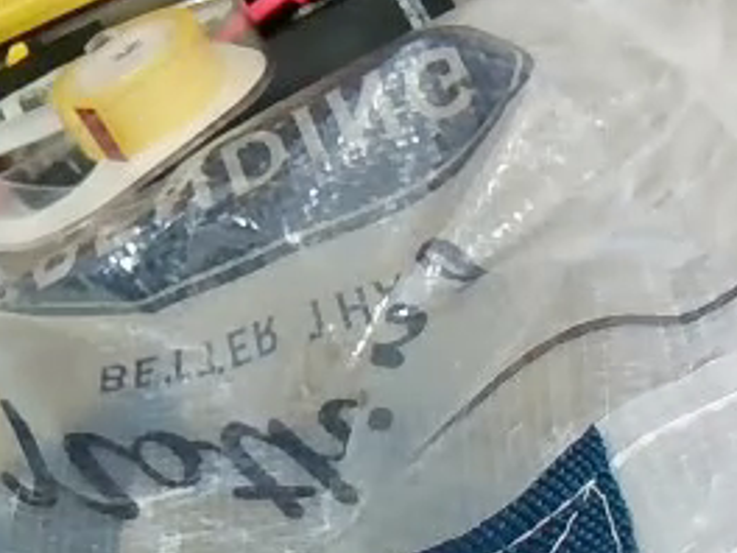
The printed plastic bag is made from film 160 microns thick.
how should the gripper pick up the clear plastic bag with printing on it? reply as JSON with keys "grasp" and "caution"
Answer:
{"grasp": "pinch a loose fold of the plastic", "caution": "lift slowly, it's thin and may slip or tear"}
How far off is the point at 124,529 from whoever took this picture, in m? Roughly is fine. Tell me briefly.
Answer:
0.17 metres or so.
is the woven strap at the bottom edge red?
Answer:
No, it's dark blue.
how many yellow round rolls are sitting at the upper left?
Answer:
One.
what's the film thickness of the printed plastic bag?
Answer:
The bag's film is 160 microns thick.
From the camera, how far is the point at 168,308, in m? Roughly is fine. Tell me briefly.
Answer:
Somewhere near 0.21 metres.
I want to know how far the tape roll at 146,85 is from the camera. (in m) Roughly is fine. Tell me briefly.
Answer:
0.26 metres from the camera.
